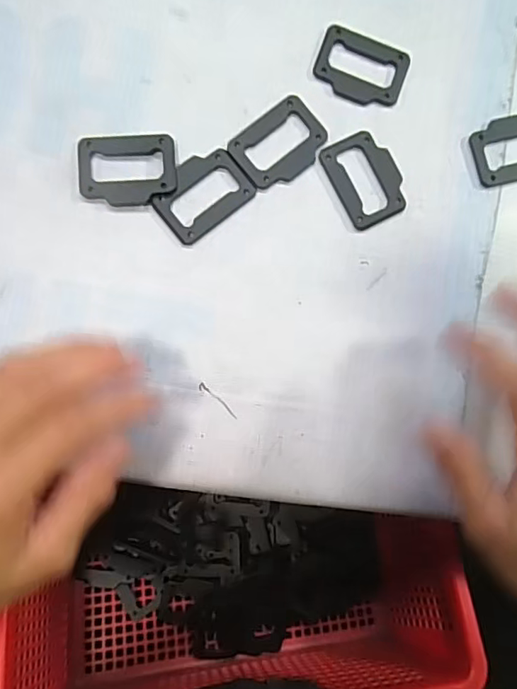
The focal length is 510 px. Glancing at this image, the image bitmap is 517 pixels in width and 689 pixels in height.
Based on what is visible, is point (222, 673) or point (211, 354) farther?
point (222, 673)

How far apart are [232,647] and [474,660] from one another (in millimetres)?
177

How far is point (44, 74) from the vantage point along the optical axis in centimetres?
28.3

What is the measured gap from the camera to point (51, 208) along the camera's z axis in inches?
10.90

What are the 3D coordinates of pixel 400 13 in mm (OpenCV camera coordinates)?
(82, -191, 297)

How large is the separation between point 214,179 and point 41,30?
12.7 centimetres

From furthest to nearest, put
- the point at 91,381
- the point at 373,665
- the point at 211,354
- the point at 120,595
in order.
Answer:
the point at 120,595 → the point at 373,665 → the point at 211,354 → the point at 91,381

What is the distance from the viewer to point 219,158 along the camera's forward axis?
0.932 feet

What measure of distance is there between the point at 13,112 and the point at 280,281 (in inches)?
6.80

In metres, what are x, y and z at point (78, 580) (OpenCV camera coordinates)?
(-0.140, 0.185, 0.402)

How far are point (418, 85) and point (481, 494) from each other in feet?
0.75

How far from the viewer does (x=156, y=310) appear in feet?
0.91

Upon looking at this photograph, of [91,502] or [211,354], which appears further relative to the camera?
[211,354]

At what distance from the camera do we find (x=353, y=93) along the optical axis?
0.969ft

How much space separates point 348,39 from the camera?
29.6 cm

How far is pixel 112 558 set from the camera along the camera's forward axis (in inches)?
15.76

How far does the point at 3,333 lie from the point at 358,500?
20.9 centimetres

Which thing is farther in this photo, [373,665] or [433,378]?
[373,665]

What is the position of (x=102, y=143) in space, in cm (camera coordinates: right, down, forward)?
(-8.5, -10.9, 28.0)

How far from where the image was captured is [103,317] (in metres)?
0.27

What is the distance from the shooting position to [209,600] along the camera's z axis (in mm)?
409

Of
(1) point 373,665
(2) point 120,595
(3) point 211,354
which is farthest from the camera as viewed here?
(2) point 120,595
